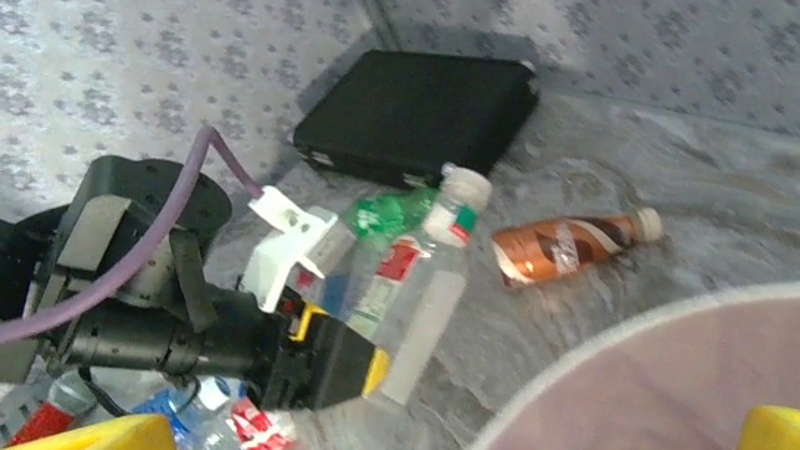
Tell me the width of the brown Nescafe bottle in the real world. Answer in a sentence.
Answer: I'd estimate 1.9 inches.
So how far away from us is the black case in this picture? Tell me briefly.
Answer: Maybe 29.3 inches.
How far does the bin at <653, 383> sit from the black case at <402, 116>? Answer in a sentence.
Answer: I get 22.4 inches.
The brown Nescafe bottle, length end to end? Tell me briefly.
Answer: About 6.5 inches.
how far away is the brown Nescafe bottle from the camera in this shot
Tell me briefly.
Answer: Around 21.5 inches.
